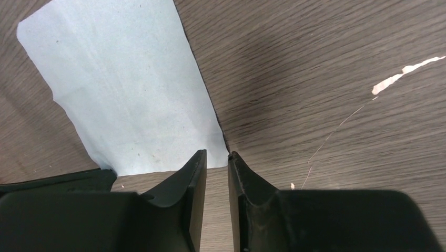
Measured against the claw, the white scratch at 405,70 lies right.
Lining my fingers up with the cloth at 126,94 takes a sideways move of 2.5 inches left.
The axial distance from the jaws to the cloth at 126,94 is 1.7 inches.
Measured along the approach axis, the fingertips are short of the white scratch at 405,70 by 0.2 inches.
